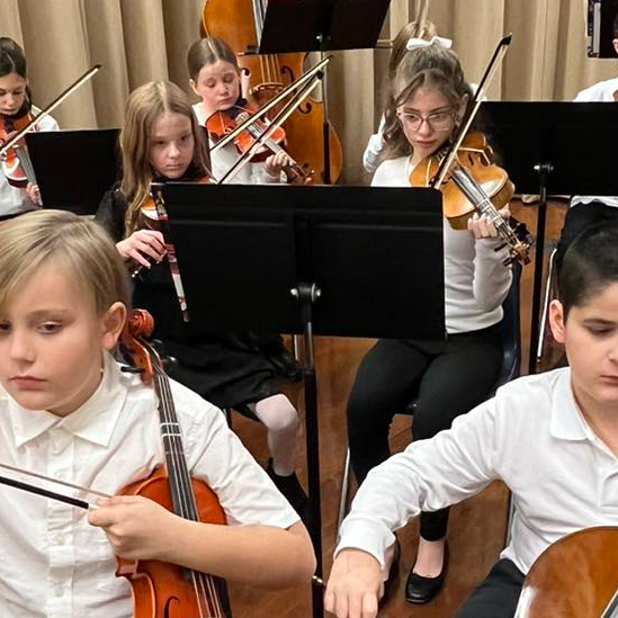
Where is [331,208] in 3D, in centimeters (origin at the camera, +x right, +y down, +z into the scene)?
(4, -18, 190)

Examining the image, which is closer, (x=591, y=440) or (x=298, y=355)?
(x=591, y=440)

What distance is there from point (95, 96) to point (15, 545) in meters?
3.68

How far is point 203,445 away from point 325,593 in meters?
0.30

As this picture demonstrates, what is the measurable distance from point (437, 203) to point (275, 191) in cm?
30

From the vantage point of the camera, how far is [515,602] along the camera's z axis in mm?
1664

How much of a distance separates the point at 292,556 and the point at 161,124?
59.8 inches

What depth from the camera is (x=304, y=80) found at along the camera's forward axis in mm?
3082

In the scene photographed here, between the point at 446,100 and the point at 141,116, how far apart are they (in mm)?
772

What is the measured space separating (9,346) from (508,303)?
5.32 ft

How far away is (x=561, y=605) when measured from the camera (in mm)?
1384

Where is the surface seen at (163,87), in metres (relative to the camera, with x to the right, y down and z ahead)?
(-0.36, -0.56, 2.73)

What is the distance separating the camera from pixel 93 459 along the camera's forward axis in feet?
4.85

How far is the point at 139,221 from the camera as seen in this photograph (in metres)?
2.64

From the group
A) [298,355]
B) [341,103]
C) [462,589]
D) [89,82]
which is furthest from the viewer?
[341,103]

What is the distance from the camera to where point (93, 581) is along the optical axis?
4.84ft

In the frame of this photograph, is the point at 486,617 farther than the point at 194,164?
No

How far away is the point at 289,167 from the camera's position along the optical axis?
3.47m

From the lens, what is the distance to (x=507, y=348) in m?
2.69

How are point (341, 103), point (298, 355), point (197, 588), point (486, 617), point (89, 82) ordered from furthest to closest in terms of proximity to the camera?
point (341, 103)
point (89, 82)
point (298, 355)
point (486, 617)
point (197, 588)

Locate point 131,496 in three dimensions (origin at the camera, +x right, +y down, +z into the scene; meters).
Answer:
(-0.23, 0.24, 1.32)

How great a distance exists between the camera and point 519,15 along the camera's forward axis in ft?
20.3

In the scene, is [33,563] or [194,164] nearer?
[33,563]
